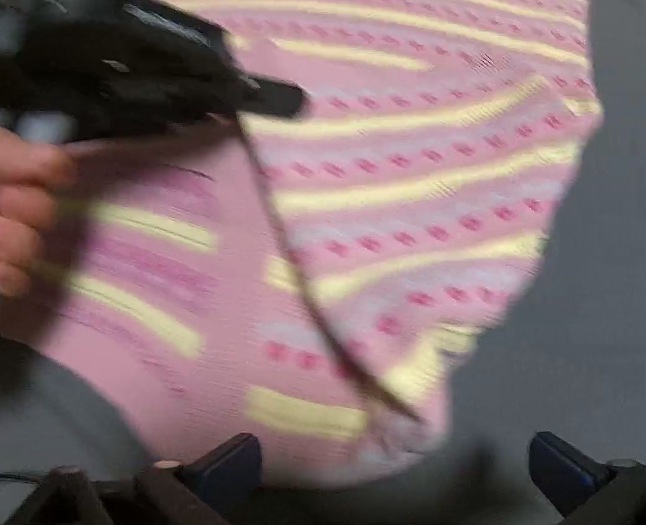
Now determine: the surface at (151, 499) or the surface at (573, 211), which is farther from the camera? The surface at (573, 211)
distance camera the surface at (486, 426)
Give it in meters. 0.187 m
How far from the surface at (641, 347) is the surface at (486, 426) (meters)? 0.098 m
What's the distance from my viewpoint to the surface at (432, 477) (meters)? 0.179 m
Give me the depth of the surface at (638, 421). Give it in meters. 0.179 m
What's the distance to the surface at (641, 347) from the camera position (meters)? 0.194 m
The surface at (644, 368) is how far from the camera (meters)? 0.189 m
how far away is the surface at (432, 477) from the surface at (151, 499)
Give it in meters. 0.142 m
